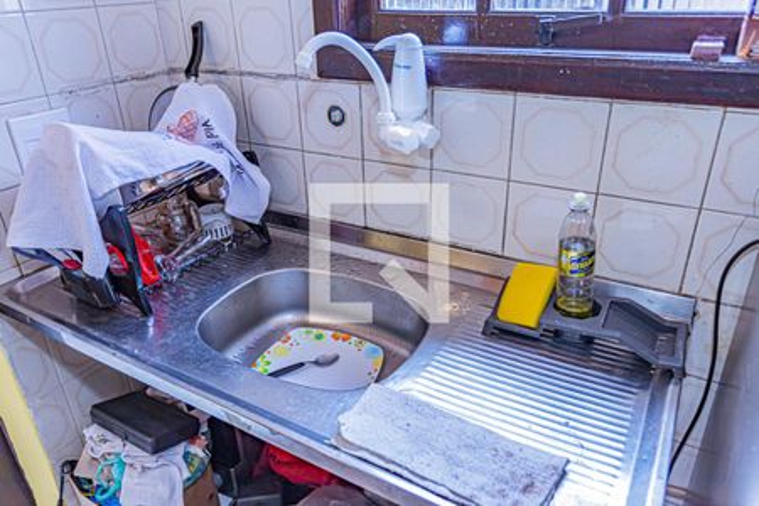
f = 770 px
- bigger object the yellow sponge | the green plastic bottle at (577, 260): The green plastic bottle.
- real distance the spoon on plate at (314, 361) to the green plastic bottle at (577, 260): 0.5 metres.
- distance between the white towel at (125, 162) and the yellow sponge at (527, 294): 0.7 metres.
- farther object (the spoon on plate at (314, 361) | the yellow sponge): The spoon on plate.
